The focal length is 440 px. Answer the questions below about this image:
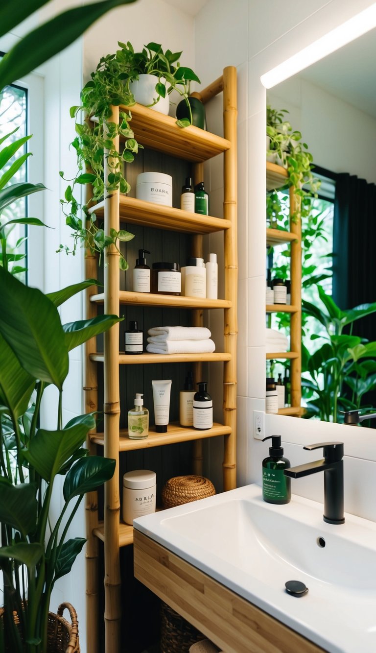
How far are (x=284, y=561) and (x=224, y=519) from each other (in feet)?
0.62

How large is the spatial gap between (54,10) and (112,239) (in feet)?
3.08

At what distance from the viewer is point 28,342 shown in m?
0.74

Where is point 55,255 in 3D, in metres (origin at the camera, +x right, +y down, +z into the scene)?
(-0.52, -0.28, 1.70)

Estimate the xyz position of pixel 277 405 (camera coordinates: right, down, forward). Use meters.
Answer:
(0.28, 0.25, 1.38)

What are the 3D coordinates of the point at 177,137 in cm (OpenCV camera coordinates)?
(-3, -62, 144)

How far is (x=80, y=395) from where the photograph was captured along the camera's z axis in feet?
4.80

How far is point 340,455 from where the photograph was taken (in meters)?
1.10

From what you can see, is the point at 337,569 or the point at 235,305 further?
the point at 235,305

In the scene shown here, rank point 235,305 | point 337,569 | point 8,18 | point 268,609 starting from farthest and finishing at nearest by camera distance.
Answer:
1. point 235,305
2. point 337,569
3. point 268,609
4. point 8,18

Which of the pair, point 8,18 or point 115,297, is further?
point 115,297

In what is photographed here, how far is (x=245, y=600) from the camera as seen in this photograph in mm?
806

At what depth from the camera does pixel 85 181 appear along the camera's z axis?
1266 millimetres

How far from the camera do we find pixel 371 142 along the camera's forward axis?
1.11m

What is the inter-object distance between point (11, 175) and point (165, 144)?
0.61 m

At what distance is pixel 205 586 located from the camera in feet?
2.96

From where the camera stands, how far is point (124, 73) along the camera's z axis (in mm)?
1260

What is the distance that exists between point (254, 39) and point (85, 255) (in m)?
0.91

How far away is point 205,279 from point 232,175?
0.37 m

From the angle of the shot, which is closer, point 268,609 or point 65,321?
point 268,609

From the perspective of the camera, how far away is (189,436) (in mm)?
1366

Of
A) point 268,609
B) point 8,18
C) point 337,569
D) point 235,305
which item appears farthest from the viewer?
point 235,305

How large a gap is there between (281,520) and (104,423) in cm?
54
